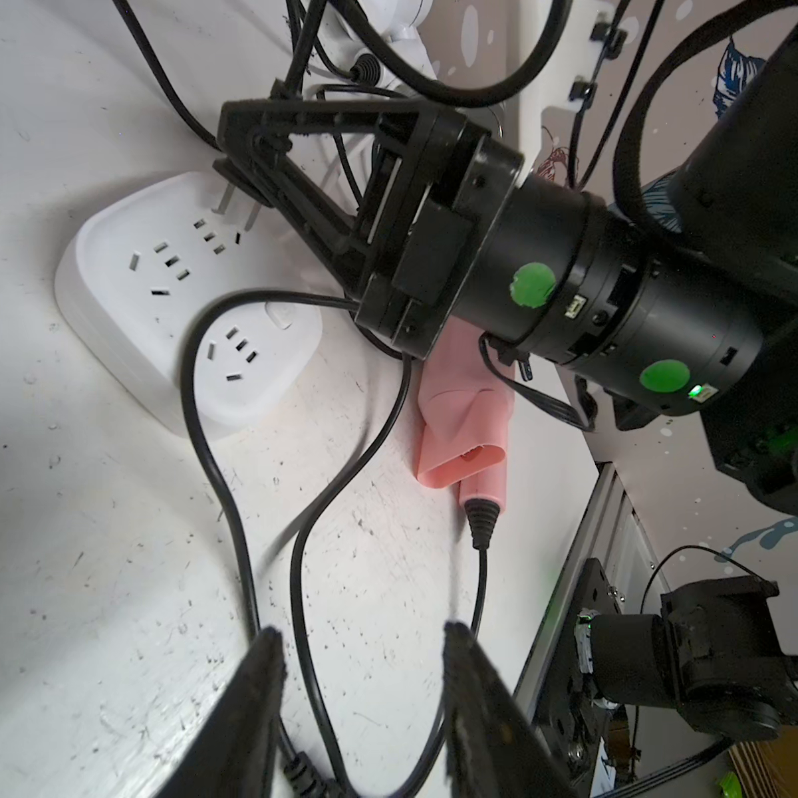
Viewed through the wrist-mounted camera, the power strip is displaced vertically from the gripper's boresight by 2.0 inches up.
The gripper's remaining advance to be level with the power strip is 4.7 inches.
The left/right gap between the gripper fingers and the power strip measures 3.2 inches left.
